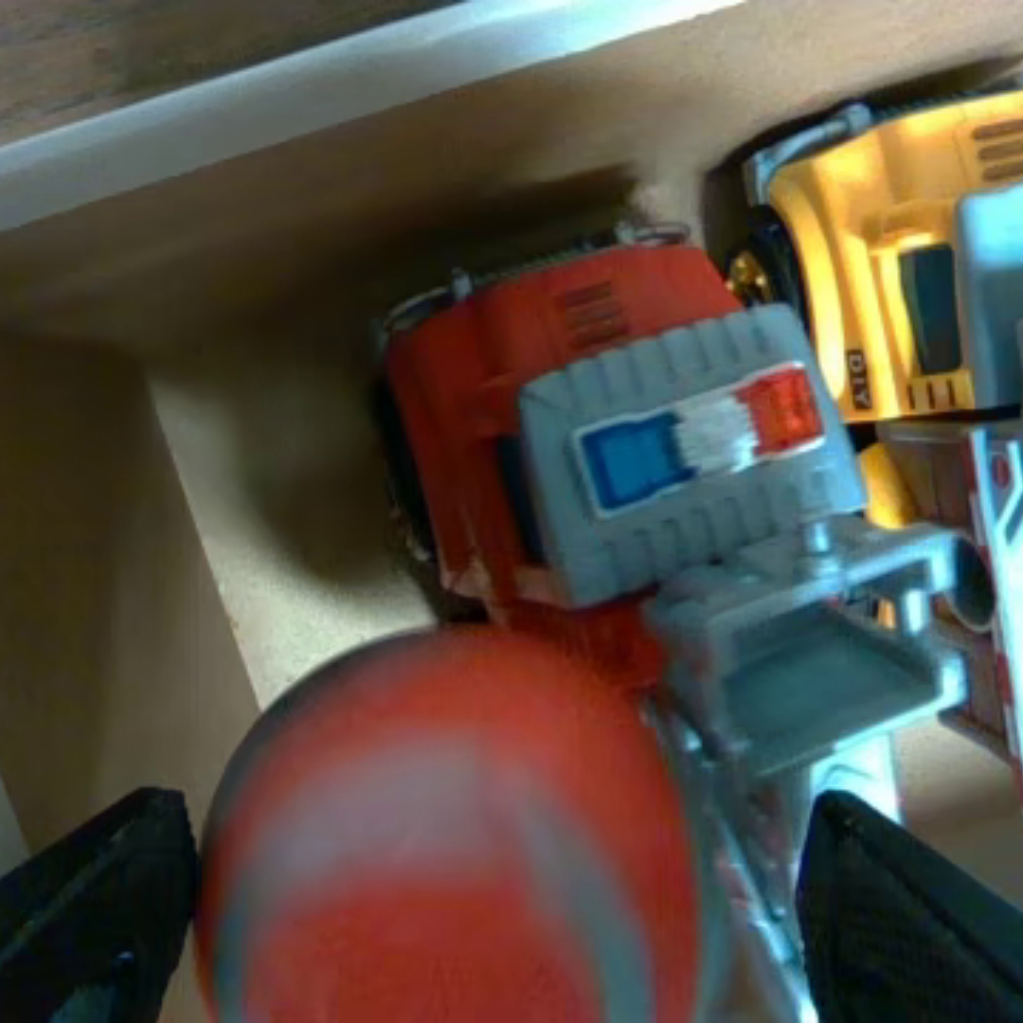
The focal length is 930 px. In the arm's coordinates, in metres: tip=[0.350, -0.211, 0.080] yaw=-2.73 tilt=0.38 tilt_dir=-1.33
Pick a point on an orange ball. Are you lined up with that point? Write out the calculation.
Orange ball: pixel (453, 870)
Spot straight below the gripper: (471, 839)
Gap right in the picture: about -0.003 m
Gap up in the picture: about 0.003 m
Picture right, in the arm's axes = (cos(yaw), sin(yaw)) = (cos(-2.73), sin(-2.73)) = (-0.916, -0.400)
Picture up, in the arm's axes = (-sin(yaw), cos(yaw)) = (0.400, -0.916)
Move = gap right * picture right + gap up * picture up = -0.003 * (-0.916, -0.400) + 0.003 * (0.400, -0.916) = (0.004, -0.002) m
Goal = tip + move = (0.350, -0.211) + (0.004, -0.002) = (0.354, -0.213) m
Distance to move = sqrt(0.004^2 + (-0.002)^2) = 0.004 m
Lined up (within 0.02 m)? 0.004 < 0.02, so yes
